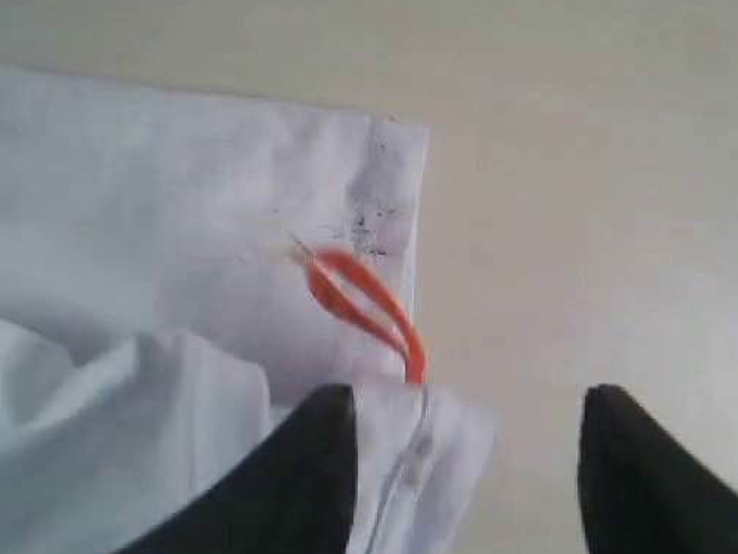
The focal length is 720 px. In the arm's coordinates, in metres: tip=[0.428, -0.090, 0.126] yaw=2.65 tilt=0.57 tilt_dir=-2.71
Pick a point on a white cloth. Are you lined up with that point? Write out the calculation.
White cloth: at (153, 205)
Where the gripper would land: (304, 355)
Gap right in the picture ≈ -0.053 m
Gap up in the picture ≈ 0.052 m
Picture right, in the arm's axes = (cos(yaw), sin(yaw)) = (cos(2.65), sin(2.65)) = (-0.882, 0.472)
Picture up, in the arm's axes = (-sin(yaw), cos(yaw)) = (-0.472, -0.882)
Move = gap right * picture right + gap up * picture up = -0.053 * (-0.882, 0.472) + 0.052 * (-0.472, -0.882) = (0.022, -0.071) m
New position = tip + move = (0.428, -0.090) + (0.022, -0.071) = (0.450, -0.161) m
Distance to move = sqrt(0.022^2 + (-0.071)^2) = 0.074 m
Lined up (within 0.02 m)? 0.074 >= 0.02, so no
